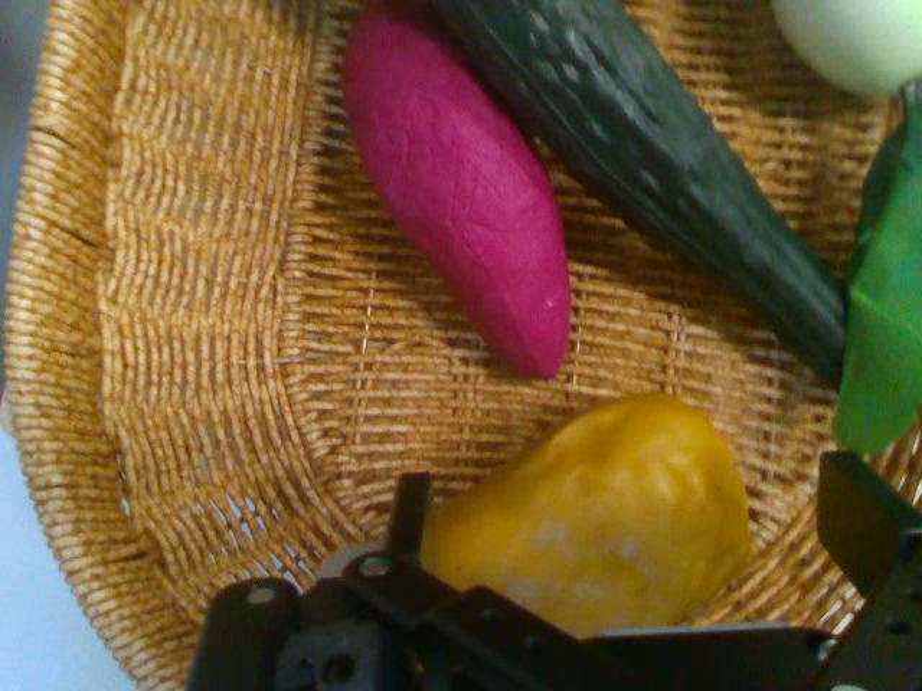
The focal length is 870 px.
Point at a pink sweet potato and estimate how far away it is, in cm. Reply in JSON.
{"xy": [461, 180], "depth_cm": 20.8}
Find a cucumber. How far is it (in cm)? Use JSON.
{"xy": [677, 151], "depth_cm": 20.8}
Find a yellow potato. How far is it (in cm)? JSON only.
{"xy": [600, 513], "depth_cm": 20.1}
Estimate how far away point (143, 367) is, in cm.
22.1
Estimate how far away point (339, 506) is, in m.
0.25
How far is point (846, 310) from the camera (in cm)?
22.9
